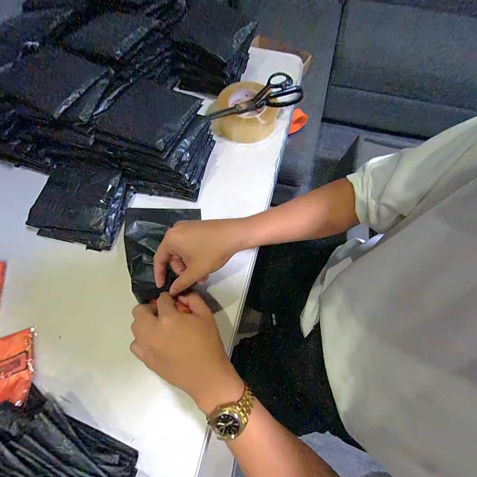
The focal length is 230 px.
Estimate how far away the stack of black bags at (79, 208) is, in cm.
42.0
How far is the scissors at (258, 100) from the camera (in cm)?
48.0
